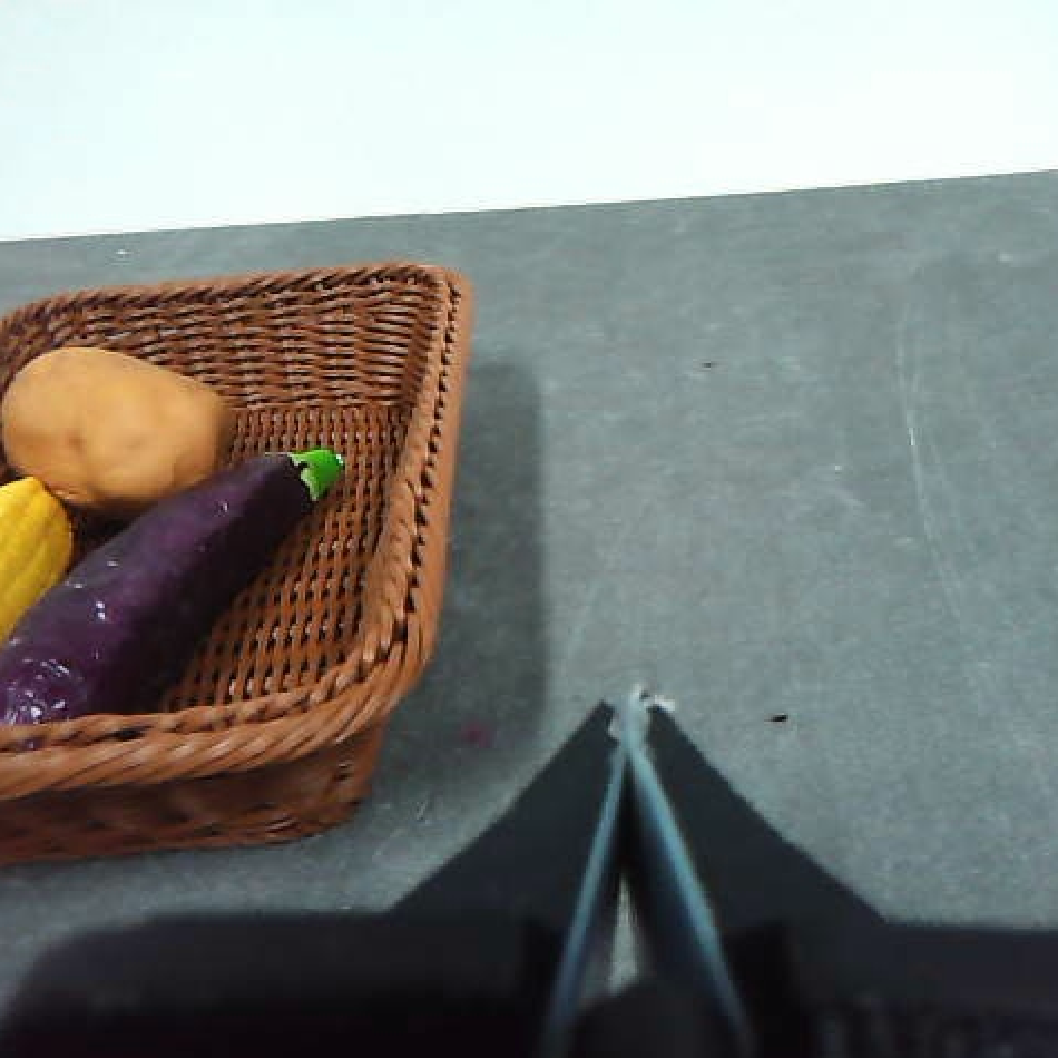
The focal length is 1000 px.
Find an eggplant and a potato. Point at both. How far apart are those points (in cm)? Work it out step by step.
Eggplant: at (114, 633), depth ≈ 26.5 cm
Potato: at (119, 433), depth ≈ 32.9 cm
Gap in the image plane ≈ 6.7 cm
Depth gap = 32.9 - 26.5 = 6.4 cm
Straight-line distance = sqrt(gap in the image plane^2 + depth gap^2) = sqrt(6.7^2 + 6.4^2) = 9.3 cm
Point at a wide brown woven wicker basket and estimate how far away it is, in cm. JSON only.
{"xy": [341, 357], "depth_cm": 45.0}
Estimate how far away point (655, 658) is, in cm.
31.8
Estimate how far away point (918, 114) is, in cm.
69.8
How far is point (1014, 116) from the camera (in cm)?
70.3
